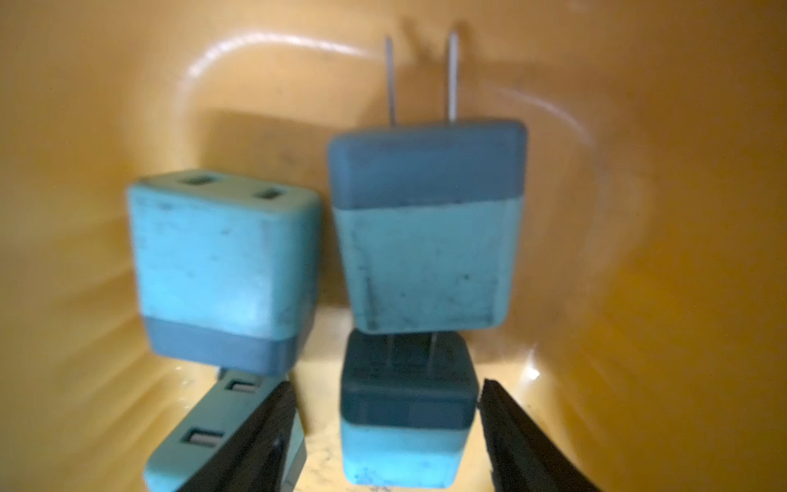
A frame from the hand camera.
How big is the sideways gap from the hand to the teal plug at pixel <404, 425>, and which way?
right 4 millimetres

